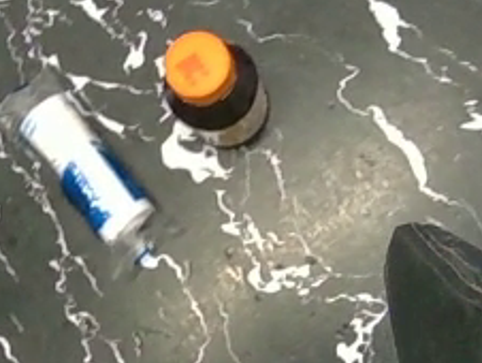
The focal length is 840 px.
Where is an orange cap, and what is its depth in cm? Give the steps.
Location: (199, 62)
Edges: (200, 30), (200, 105)
Apparent size = 105 - 30 = 75 px
Actual size ≈ 3.2 cm
Depth = focal length * actual size / apparent size = 840 * 3.2 / 75 = 35.8 cm
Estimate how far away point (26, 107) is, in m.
0.45
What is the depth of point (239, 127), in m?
0.40
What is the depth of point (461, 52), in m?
0.43
